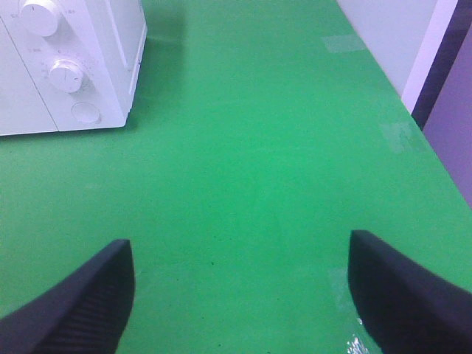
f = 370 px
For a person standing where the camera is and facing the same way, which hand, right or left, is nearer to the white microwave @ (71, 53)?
left
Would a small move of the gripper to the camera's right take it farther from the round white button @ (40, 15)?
yes
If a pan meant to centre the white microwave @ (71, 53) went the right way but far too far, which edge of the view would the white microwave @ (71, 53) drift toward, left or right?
right
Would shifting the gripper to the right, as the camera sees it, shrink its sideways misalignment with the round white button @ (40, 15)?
no
